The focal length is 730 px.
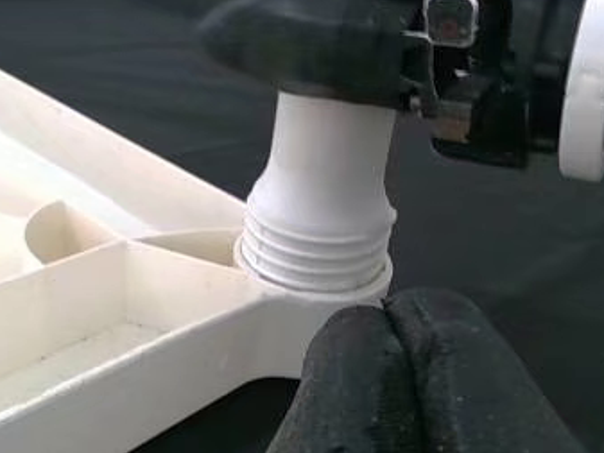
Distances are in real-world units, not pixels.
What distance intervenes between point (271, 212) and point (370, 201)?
0.101ft

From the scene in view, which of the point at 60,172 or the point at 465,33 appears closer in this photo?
the point at 465,33

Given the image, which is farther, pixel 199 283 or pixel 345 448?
pixel 199 283

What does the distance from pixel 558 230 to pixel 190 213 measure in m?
0.225

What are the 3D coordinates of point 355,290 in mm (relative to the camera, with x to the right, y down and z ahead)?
(18, 21, 240)

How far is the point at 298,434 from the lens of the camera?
6.9 cm

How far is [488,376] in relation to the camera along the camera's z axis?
7.1 cm

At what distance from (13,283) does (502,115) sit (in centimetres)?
15.0

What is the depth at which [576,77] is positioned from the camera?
0.171 metres

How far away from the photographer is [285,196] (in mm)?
228

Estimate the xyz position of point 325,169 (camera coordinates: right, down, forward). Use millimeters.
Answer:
(7, -17, 220)

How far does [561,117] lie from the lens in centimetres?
18.1

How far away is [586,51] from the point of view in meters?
0.168

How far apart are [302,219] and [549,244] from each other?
0.698ft

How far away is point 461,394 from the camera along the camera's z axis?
0.225 feet

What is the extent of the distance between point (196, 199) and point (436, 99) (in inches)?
4.79

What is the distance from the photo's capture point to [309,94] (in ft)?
0.678

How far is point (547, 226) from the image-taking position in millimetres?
415

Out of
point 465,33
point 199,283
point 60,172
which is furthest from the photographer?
point 60,172

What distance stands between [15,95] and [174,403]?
8.26 inches

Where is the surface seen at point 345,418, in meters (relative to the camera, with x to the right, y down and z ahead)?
(0.004, 0.018, 0.067)

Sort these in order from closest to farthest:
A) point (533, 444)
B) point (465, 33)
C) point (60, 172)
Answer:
point (533, 444) → point (465, 33) → point (60, 172)
